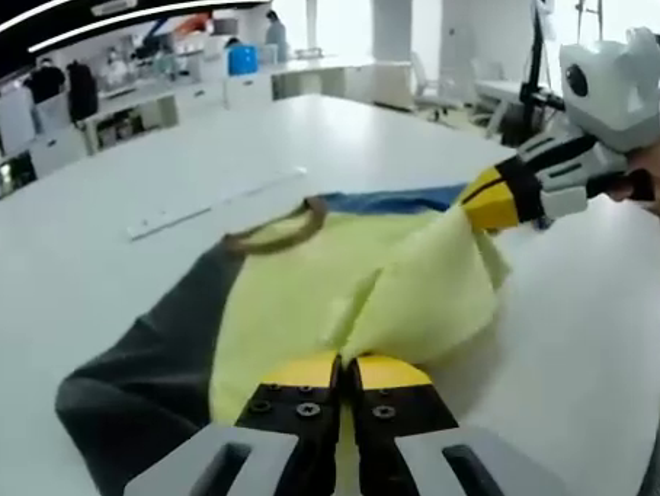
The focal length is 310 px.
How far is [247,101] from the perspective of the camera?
7.095 feet

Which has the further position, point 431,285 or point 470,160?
point 470,160

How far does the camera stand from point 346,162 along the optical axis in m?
0.522

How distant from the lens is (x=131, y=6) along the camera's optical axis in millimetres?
3158

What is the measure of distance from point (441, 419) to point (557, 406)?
0.185 metres

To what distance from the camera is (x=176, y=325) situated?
0.243m

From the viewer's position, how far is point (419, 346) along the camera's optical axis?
144mm

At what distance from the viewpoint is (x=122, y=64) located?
3.902 meters

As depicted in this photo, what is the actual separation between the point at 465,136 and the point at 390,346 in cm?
66.7

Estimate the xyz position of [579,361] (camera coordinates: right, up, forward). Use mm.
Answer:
(211, -103, 186)

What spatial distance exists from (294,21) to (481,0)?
139.00 inches

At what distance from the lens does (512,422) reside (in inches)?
6.43

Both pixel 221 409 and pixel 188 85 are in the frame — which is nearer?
pixel 221 409

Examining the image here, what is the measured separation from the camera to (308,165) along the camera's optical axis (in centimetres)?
51.7

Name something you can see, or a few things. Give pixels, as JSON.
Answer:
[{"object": "garment", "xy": [346, 303]}, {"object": "worktop", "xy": [54, 274]}]

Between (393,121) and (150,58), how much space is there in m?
5.813

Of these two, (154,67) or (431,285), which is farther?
(154,67)

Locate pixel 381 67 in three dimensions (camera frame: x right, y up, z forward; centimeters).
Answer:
(52.9, 187.4, 278.9)
